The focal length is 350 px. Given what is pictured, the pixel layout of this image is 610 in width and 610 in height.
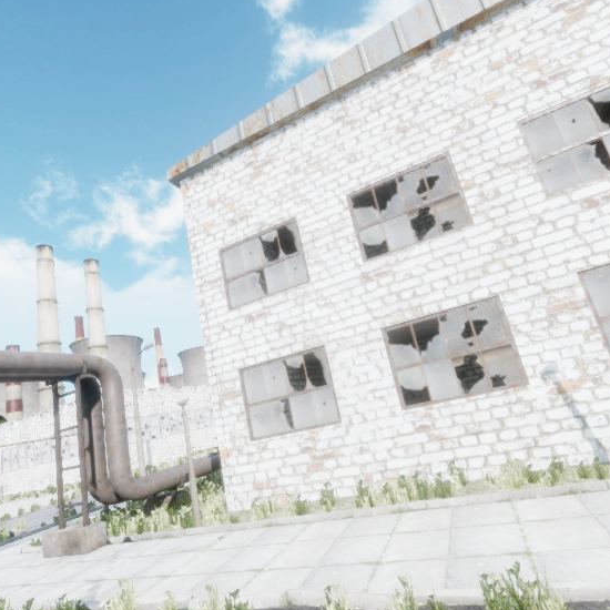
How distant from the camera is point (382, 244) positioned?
63.2 ft

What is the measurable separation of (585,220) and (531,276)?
5.32 feet

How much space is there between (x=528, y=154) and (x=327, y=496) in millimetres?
9482

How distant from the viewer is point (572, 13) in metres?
8.53

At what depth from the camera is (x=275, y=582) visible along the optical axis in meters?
5.06

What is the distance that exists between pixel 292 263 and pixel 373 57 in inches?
430

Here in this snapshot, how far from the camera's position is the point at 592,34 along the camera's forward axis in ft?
27.1

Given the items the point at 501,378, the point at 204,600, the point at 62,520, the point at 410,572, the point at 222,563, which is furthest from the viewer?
the point at 501,378

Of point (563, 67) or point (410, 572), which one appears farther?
point (563, 67)

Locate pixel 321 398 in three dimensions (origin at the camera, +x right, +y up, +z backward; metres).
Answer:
(0.84, -4.76, -17.70)

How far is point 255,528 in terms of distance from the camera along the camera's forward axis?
25.9 ft

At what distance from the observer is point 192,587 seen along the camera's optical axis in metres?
5.61

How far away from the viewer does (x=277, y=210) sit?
1114cm

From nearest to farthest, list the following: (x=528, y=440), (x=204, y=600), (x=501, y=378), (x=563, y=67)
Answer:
(x=204, y=600), (x=528, y=440), (x=563, y=67), (x=501, y=378)

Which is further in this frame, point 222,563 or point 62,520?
point 62,520

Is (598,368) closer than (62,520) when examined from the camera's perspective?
Yes

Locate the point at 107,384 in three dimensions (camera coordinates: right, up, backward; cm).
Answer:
(-621, -253, -1143)

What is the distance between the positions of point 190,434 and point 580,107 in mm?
42734

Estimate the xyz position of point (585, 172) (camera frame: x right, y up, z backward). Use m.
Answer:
(12.76, 6.01, -15.80)

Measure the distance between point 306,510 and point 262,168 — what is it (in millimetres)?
9926

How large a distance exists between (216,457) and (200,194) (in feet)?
33.6

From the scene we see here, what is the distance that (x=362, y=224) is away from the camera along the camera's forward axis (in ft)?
64.4

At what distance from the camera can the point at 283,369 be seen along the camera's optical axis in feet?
49.4
